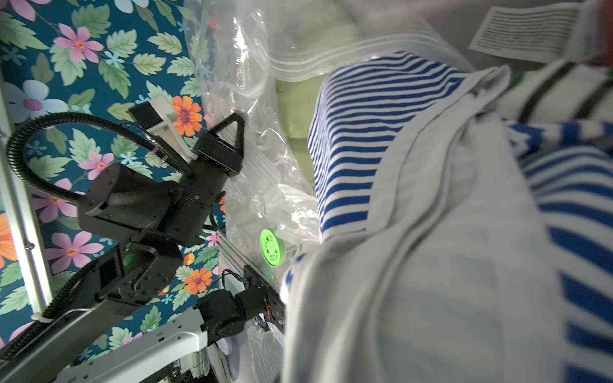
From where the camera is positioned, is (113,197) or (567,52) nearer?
(567,52)

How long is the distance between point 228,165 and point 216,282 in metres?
0.679

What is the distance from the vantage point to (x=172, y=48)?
23.61 inches

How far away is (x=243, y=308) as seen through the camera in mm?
478

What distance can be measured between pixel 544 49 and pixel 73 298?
1.667 feet

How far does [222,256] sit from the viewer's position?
0.740m

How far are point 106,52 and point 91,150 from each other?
22.3 centimetres

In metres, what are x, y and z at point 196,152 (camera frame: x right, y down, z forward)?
(-0.155, -0.045, 0.287)

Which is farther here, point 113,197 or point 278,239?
point 278,239

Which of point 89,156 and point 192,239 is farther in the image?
point 89,156

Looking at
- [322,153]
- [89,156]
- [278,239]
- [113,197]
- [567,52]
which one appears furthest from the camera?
[89,156]

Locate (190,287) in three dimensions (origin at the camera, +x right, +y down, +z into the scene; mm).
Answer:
(-429, 325, 751)

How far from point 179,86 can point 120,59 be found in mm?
131

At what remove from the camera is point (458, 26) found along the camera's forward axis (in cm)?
19.9

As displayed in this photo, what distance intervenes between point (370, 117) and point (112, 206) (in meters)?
0.252

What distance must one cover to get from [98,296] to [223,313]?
237 mm

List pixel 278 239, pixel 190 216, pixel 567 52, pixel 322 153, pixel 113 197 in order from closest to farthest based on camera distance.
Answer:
pixel 322 153 < pixel 567 52 < pixel 113 197 < pixel 190 216 < pixel 278 239

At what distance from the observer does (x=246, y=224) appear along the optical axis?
0.560 metres

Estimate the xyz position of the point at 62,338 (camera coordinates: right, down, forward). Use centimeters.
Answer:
(-26.9, 15.0, 23.1)

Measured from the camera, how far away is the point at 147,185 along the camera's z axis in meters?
0.232

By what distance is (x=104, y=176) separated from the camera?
0.723 ft

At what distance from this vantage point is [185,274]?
73.1 centimetres

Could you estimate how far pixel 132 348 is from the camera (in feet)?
1.142
